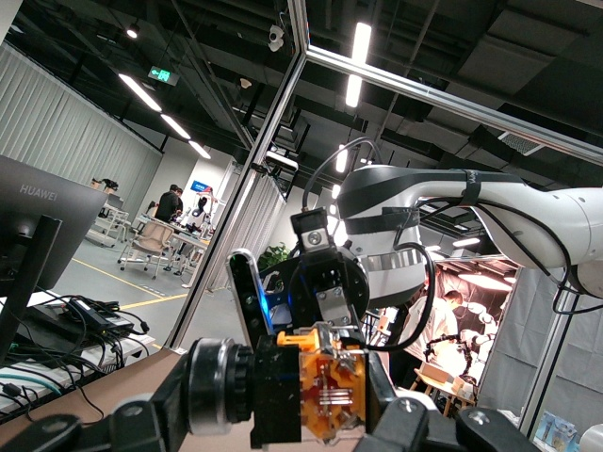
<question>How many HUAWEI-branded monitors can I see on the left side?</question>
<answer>Just one</answer>
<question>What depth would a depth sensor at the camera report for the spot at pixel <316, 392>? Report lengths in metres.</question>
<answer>0.136</answer>
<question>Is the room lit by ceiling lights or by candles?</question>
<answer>Ceiling lights</answer>
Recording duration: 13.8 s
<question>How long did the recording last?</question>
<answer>13.8 seconds</answer>
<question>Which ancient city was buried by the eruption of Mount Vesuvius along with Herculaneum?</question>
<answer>Pompeii was buried by the eruption in AD 79.</answer>
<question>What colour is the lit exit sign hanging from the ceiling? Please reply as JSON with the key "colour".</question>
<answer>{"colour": "green"}</answer>
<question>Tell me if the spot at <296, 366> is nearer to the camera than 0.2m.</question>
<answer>Yes</answer>
